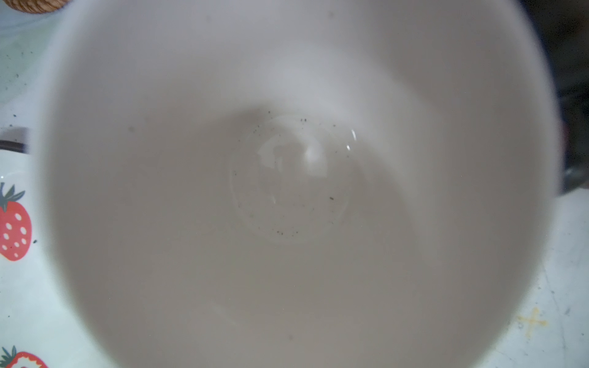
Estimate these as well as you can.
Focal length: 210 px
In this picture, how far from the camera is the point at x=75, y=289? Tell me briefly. Looks like 5.0 centimeters.
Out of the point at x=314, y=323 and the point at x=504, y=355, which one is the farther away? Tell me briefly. That would be the point at x=504, y=355.
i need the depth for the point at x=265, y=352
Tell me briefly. Looks like 6.6 centimeters.
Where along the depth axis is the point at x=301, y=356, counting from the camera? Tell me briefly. Close to 6.2 centimeters.
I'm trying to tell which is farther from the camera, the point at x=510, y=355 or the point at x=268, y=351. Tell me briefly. The farther one is the point at x=510, y=355.
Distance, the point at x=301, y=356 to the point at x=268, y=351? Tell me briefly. Approximately 1.1 centimeters.
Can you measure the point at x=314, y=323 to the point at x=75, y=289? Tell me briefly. That's roughly 6.9 centimeters.
